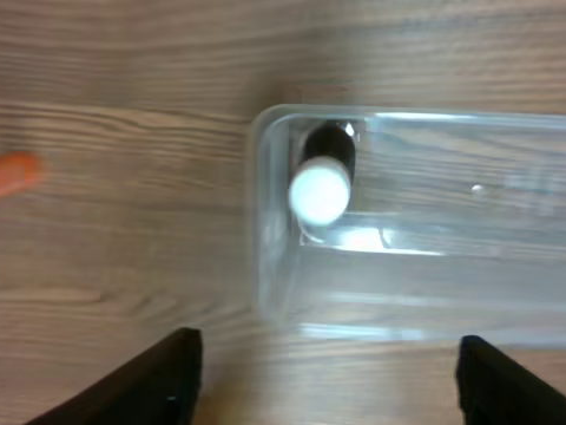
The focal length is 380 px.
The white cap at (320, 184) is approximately 2.9 cm in width.
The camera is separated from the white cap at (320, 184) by 18.2 cm.
